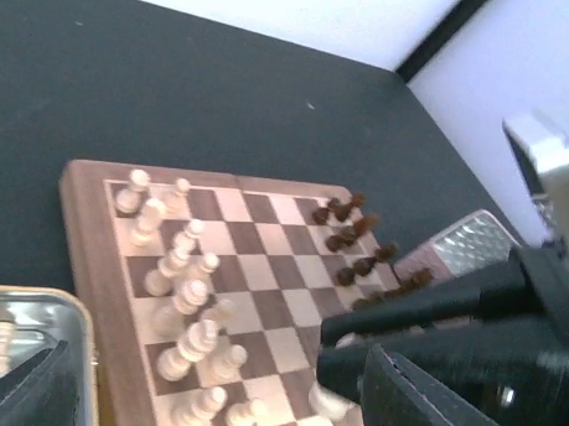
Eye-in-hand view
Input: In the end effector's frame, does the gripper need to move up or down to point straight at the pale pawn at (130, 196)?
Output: Go down.
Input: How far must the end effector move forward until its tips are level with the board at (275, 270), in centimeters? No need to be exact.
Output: Around 25cm forward.
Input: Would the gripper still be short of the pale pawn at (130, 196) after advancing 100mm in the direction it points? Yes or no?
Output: Yes.
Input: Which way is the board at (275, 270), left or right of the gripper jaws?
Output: Confirmed: right.
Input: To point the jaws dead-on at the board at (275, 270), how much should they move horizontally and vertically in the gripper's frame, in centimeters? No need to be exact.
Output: Move 4cm right and 13cm down.
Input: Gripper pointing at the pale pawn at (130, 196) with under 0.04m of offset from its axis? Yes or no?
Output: No.
